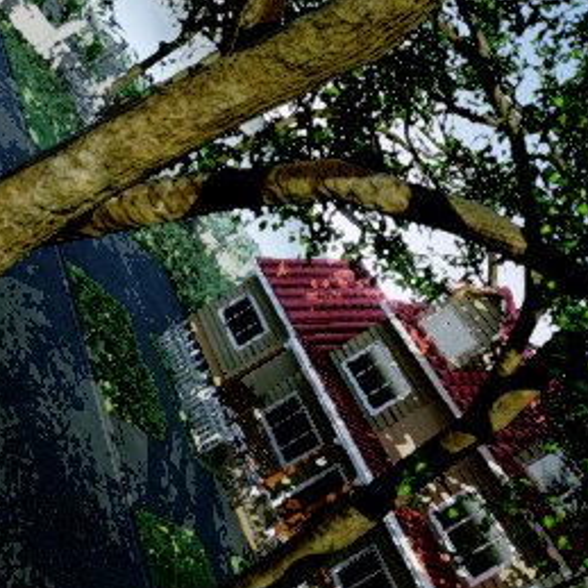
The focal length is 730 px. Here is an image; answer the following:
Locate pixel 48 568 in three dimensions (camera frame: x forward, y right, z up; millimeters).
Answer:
(10224, -3383, -3678)

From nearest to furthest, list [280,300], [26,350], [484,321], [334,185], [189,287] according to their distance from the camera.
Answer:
[334,185] < [26,350] < [484,321] < [280,300] < [189,287]

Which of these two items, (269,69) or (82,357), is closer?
(269,69)

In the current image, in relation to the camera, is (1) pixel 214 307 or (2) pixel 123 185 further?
(1) pixel 214 307

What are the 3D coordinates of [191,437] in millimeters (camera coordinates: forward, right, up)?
(19385, -2731, -3606)

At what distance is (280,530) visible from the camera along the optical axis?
19.4 meters

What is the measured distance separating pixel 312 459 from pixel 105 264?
7.92 meters

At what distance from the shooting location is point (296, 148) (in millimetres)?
8421

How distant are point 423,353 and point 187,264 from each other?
1512cm

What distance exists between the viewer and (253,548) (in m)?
18.8

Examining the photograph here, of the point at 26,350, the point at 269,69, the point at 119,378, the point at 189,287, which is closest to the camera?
the point at 269,69

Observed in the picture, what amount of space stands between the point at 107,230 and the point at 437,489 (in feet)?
56.1

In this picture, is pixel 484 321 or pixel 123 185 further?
pixel 484 321

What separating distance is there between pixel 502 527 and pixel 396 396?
14.6 ft

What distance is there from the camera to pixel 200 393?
1996 cm

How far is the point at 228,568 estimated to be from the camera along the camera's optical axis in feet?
54.9

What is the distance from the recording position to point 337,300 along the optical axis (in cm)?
2674

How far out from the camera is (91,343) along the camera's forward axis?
646 inches

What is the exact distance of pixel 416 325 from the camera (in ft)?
74.8

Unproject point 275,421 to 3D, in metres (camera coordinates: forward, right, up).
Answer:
(23.00, -0.65, -3.75)

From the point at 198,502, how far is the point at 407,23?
14.5m

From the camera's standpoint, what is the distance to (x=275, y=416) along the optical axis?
75.7 feet

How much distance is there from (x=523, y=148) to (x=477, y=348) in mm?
9541
